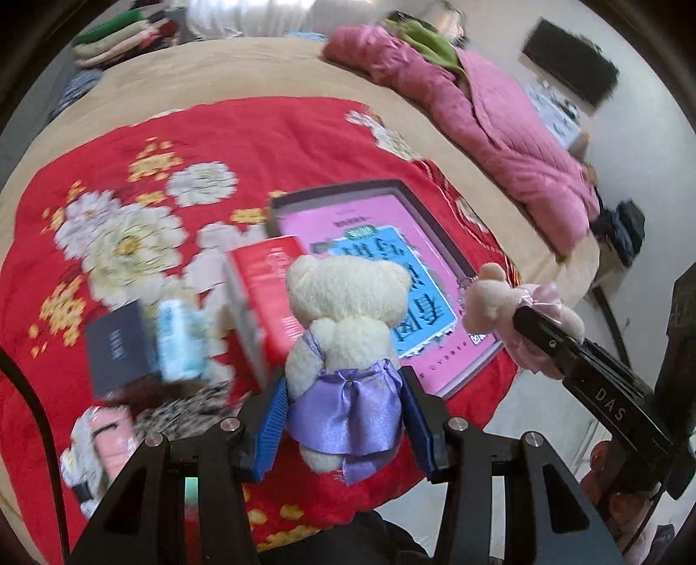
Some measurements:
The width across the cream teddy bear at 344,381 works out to 45mm.
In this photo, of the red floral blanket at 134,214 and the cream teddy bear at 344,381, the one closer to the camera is the cream teddy bear.
